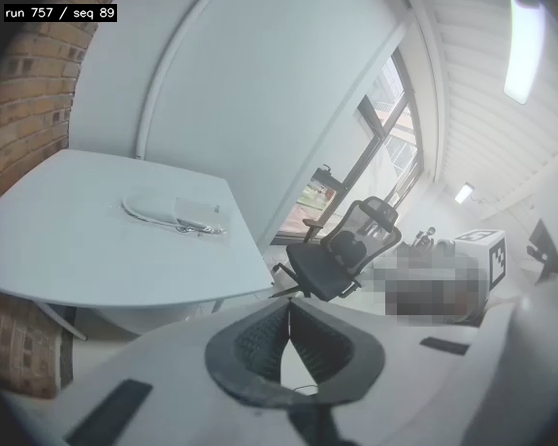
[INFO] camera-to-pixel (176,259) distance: 268mm
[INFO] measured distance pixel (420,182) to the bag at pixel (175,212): 4611mm
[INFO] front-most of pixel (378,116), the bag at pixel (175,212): The bag at pixel (175,212)
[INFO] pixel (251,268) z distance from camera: 361mm
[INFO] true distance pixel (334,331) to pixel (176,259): 322mm
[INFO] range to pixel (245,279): 323mm
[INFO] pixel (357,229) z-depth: 1178mm
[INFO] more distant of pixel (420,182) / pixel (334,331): Pixel (420,182)
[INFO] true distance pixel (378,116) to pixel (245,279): 2008mm
